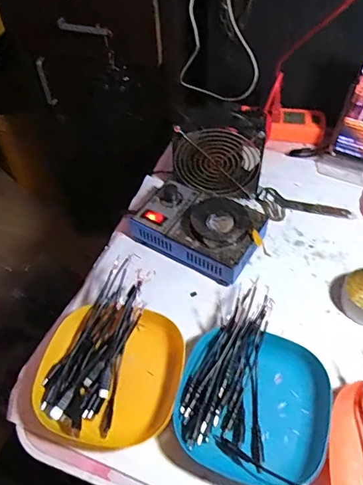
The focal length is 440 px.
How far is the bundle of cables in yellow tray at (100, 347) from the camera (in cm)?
46.0
